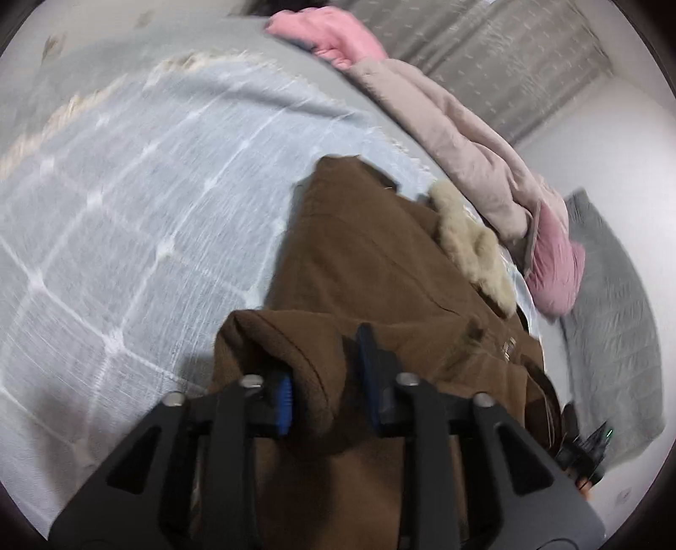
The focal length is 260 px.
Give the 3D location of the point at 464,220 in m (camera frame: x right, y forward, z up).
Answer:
(0.202, 0.347, 0.072)

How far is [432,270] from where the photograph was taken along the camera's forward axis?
0.825 feet

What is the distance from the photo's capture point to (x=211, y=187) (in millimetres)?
187

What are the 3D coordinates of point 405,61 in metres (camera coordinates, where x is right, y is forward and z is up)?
(0.618, 1.538, 1.666)

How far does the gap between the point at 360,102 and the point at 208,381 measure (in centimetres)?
65.0

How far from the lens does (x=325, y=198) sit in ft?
0.691

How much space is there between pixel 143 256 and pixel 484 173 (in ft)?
2.790

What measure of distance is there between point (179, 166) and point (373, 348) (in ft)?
0.642

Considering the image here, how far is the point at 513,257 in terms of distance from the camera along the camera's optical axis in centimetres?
80.2

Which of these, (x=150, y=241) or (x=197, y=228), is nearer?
(x=150, y=241)

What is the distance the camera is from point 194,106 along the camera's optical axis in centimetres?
20.9

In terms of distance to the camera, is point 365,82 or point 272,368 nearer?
point 272,368

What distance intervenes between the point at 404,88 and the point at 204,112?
2.169 feet

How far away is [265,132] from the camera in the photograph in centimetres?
25.9

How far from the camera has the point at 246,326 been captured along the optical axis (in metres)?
0.094

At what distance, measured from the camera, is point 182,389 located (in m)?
0.113

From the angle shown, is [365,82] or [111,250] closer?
[111,250]

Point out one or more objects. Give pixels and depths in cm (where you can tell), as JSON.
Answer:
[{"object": "light blue checked blanket", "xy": [126, 203], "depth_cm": 13.5}, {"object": "cream fur collar", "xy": [469, 245], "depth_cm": 33.6}, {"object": "brown coat", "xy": [372, 253], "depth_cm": 20.4}, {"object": "grey blanket", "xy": [612, 317]}]
